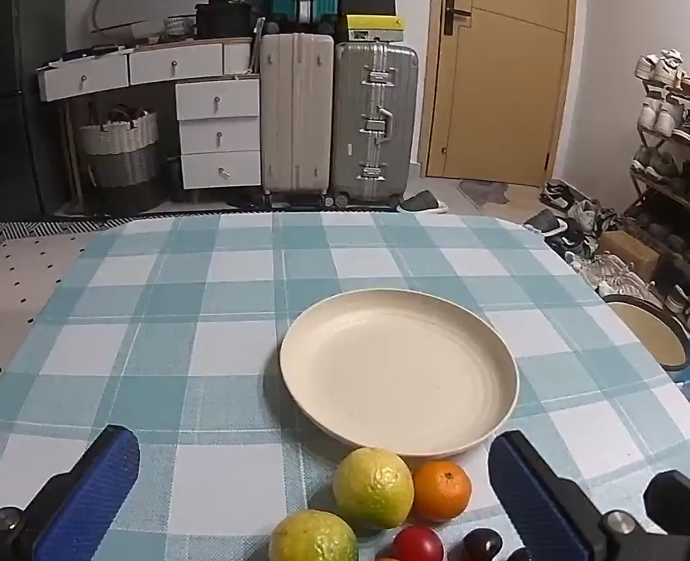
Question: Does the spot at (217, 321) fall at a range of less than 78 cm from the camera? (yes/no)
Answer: yes

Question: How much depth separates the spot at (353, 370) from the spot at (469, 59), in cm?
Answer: 185 cm

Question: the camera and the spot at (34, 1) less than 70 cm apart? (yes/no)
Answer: no

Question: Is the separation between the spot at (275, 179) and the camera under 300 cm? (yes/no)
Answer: yes

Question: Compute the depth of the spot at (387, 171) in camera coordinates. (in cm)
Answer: 187 cm

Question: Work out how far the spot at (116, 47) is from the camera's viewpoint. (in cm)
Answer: 140 cm

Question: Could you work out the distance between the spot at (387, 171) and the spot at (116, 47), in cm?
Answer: 135 cm

